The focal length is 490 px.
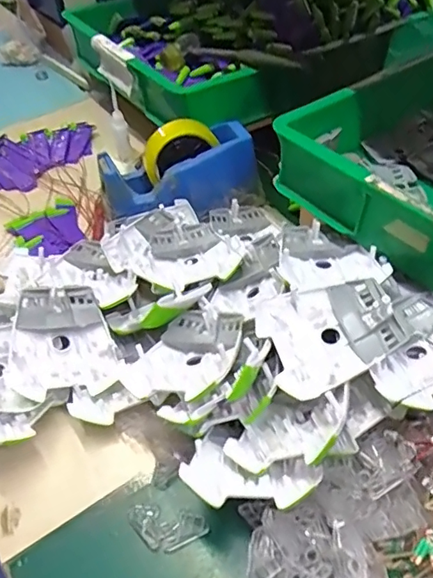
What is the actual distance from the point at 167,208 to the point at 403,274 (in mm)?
285

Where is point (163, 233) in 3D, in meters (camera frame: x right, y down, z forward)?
(-0.061, -0.063, 0.575)

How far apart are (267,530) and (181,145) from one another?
432 millimetres

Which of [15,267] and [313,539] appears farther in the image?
[15,267]

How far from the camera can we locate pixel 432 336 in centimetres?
40.2

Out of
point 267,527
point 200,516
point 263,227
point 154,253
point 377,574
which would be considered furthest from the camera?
point 263,227

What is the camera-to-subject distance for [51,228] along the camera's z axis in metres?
0.656

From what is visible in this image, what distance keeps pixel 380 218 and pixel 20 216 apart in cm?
46.6

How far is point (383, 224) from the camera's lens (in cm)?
44.8

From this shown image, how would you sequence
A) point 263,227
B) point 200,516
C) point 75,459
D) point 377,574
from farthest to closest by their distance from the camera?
1. point 263,227
2. point 75,459
3. point 200,516
4. point 377,574

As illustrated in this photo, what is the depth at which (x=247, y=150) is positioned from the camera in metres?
0.615

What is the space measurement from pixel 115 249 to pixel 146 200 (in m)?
0.091

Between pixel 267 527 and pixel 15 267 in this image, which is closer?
pixel 267 527

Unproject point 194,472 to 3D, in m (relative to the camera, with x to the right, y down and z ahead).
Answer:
(-0.016, 0.137, 0.368)

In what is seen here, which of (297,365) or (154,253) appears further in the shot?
(154,253)

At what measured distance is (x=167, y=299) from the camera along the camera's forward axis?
1.496 ft

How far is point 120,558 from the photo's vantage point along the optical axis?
381mm

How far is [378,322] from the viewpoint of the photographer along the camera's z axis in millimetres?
401

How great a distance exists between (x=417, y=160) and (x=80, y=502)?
0.485m

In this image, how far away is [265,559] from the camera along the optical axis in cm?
34.8

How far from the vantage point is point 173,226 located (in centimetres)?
58.1

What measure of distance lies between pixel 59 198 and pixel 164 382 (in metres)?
0.391

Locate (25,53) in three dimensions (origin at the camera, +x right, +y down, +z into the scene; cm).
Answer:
(-38.1, -47.2, 102.1)
